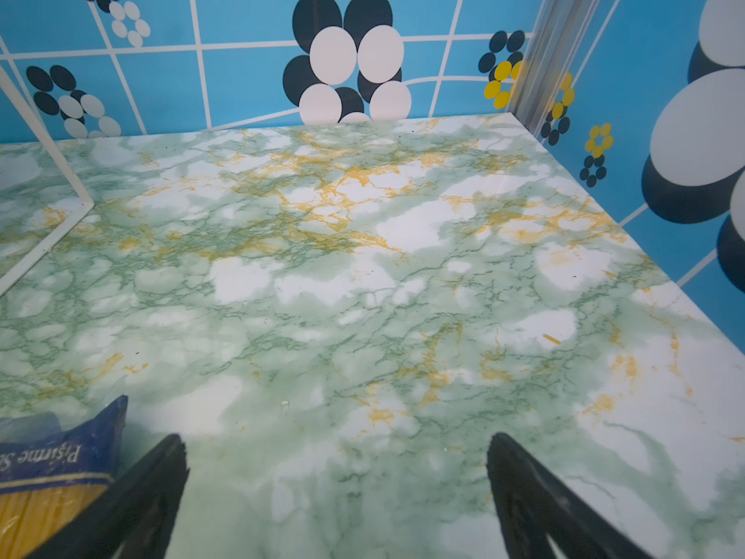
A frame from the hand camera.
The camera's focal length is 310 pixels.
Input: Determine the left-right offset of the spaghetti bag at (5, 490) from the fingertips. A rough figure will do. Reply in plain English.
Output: Centering the tool tip on the spaghetti bag at (5, 490) calls for a sideways translation of 0.12 m left.
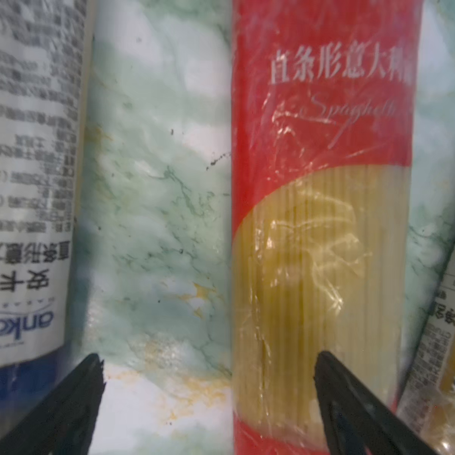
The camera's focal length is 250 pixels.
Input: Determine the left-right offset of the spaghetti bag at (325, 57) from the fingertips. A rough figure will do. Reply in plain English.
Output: Centering the tool tip on the spaghetti bag at (325, 57) calls for a sideways translation of 0.05 m right.
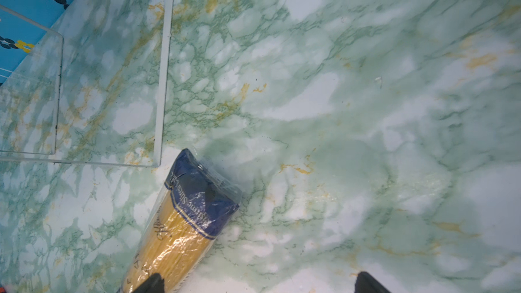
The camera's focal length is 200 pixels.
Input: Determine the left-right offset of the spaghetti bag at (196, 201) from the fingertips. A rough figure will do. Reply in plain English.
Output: Centering the tool tip on the spaghetti bag at (196, 201) calls for a sideways translation of 0.04 m left.
